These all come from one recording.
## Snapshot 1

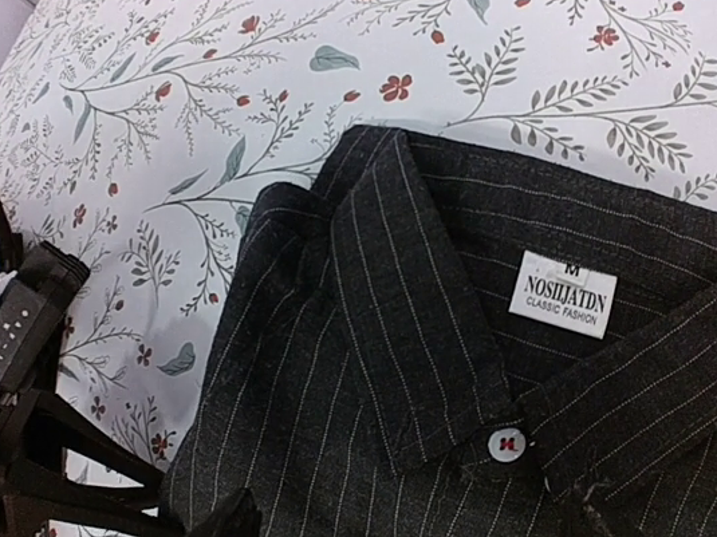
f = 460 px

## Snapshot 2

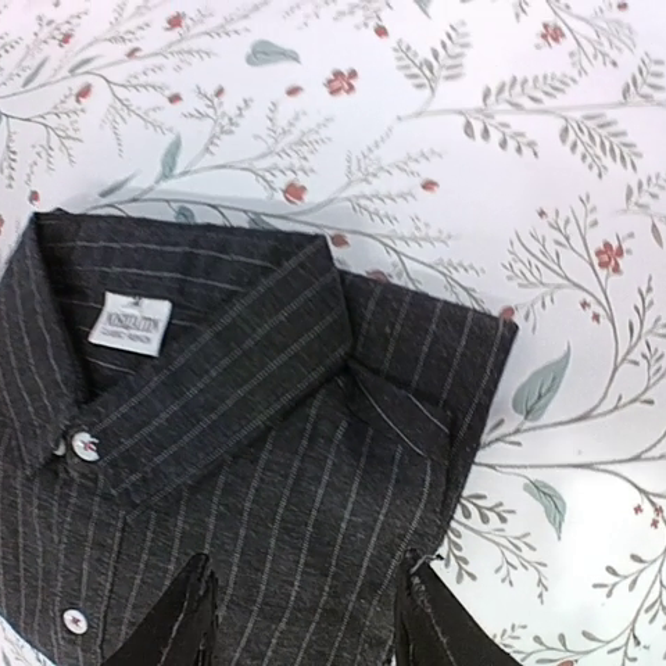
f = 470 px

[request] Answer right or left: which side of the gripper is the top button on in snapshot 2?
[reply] left
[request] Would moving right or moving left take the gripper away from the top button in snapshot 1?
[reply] left
